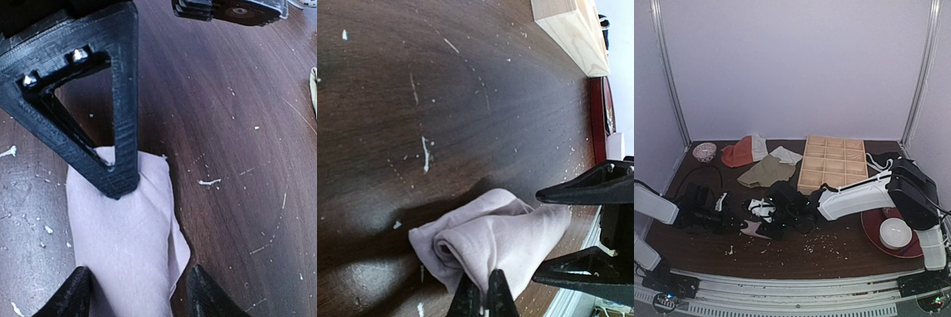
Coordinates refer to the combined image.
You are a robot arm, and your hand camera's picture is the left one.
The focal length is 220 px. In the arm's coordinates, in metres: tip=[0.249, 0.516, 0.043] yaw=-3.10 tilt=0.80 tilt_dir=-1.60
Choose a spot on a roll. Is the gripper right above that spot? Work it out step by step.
Roll: pixel (126, 244)
Going straight down, the gripper lands at: (139, 277)
Offset right in the image ≈ -0.005 m
Offset up in the image ≈ 0.016 m
Image right, in the arm's axes = (cos(yaw), sin(yaw)) = (cos(-3.10), sin(-3.10)) = (-0.999, -0.042)
Image up, in the arm's axes = (-sin(yaw), cos(yaw)) = (0.042, -0.999)
Move = offset right * image right + offset up * image up = -0.005 * (-0.999, -0.042) + 0.016 * (0.042, -0.999) = (0.006, -0.016) m
New position = tip + move = (0.249, 0.516) + (0.006, -0.016) = (0.255, 0.500) m
Distance to move = sqrt(0.006^2 + (-0.016)^2) = 0.017 m
Lined up (within 0.02 m)? 0.017 < 0.02, so yes
